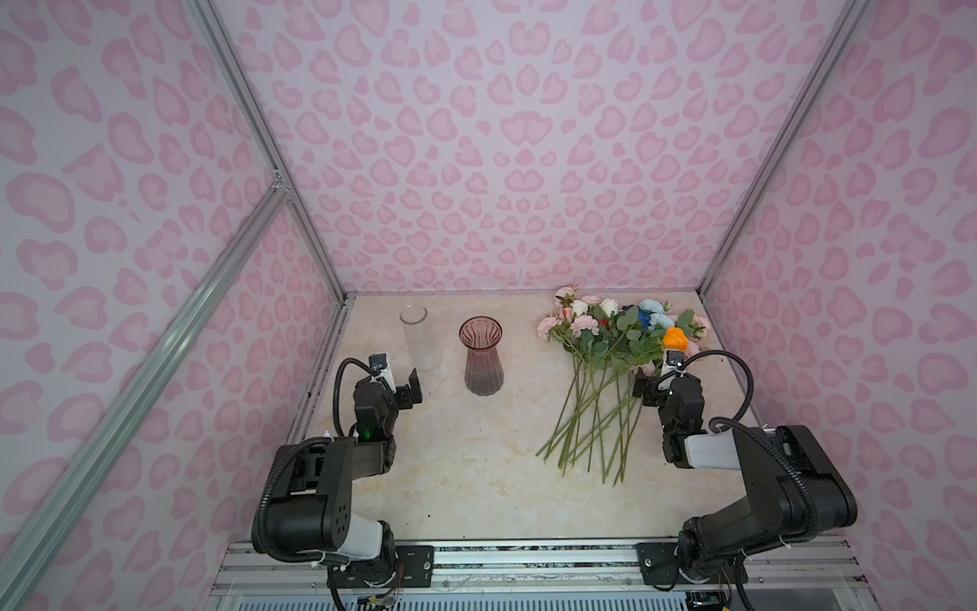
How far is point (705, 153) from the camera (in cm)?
93.4
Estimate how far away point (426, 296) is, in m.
1.24
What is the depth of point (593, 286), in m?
1.26
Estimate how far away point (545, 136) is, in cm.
90.6
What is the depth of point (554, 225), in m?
1.09
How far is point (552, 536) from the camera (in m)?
0.79
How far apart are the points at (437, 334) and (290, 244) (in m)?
0.46
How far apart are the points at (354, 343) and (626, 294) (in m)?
0.86
